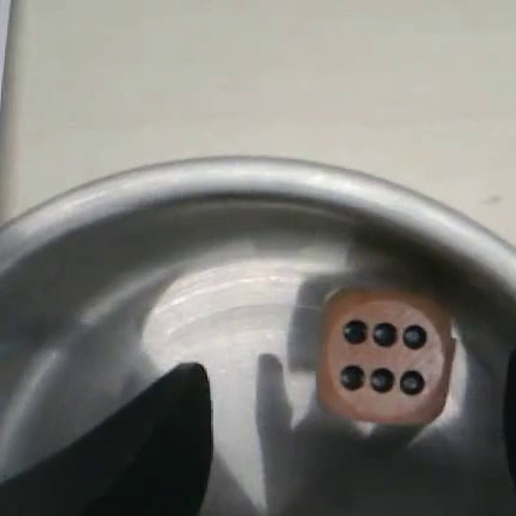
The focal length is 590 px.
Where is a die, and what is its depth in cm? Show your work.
Location: (387, 339)
Edge pixels: (321, 349), (451, 364)
Size in pixels = √((451 - 321)² + (364 - 349)²) = 131 px
Real size ≈ 2.8 cm
Distance = focal length × real size / size in pixels = 590 × 2.8 / 131 = 12.6 cm
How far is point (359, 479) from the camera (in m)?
0.154
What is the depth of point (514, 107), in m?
0.159
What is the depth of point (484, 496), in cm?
15.1
